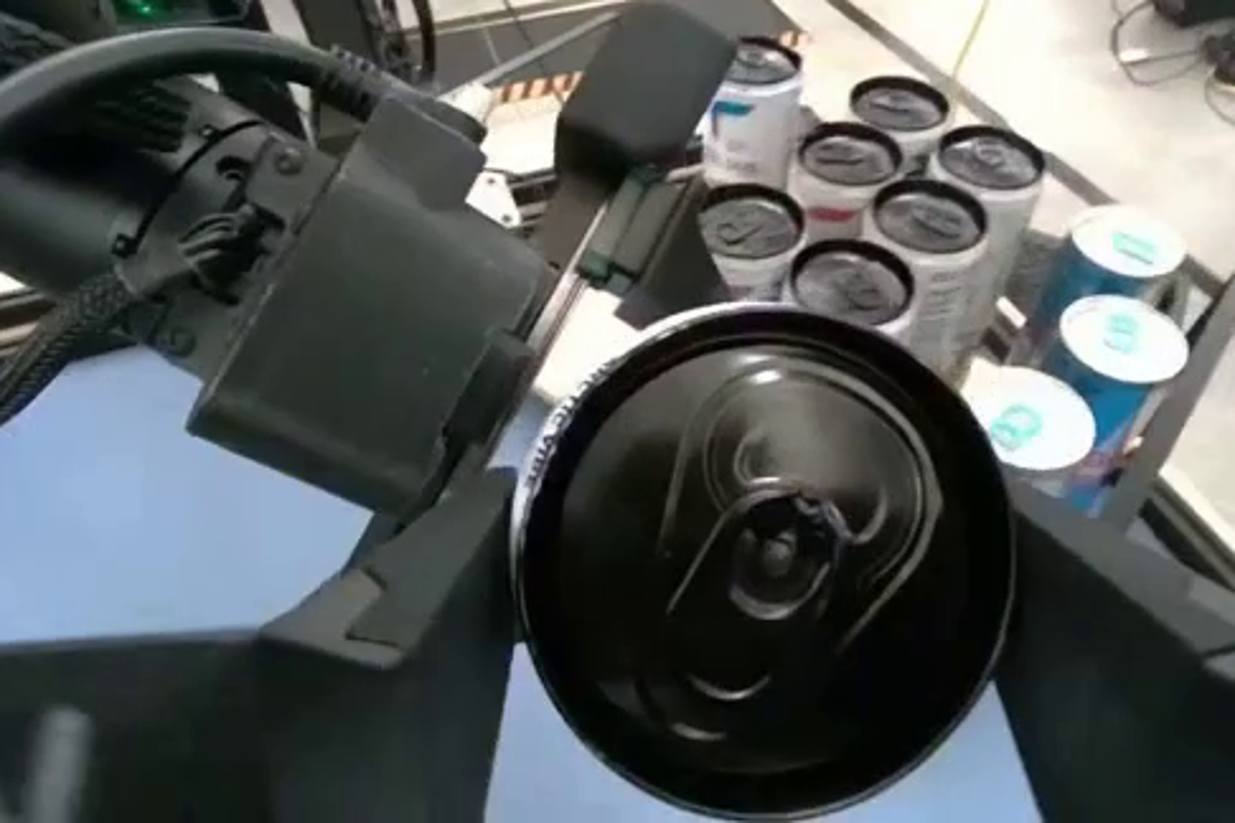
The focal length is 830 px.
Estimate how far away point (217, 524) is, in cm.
48.7
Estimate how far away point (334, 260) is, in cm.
15.1
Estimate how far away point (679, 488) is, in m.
0.09
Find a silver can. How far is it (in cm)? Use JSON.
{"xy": [900, 102], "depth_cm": 43.5}
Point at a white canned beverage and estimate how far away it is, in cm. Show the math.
Pixel: (850, 285)
Opposite edges: (796, 261), (911, 301)
Span in the image = √((911 - 796)² + (301 - 261)²) = 122 px
Physical span ≈ 5.1 cm
Distance from the camera = focal length · physical span / span in the image = 830 · 5.1 / 122 = 34.7 cm
